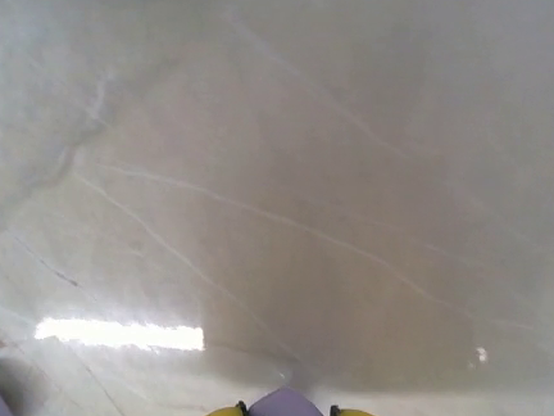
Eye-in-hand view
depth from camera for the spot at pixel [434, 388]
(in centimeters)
9.8 cm
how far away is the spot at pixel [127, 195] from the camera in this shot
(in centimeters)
9.1 cm
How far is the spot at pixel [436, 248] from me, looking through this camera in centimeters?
8.9 cm
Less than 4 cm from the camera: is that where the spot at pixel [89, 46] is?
no
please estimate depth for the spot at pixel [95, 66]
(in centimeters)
8.5 cm
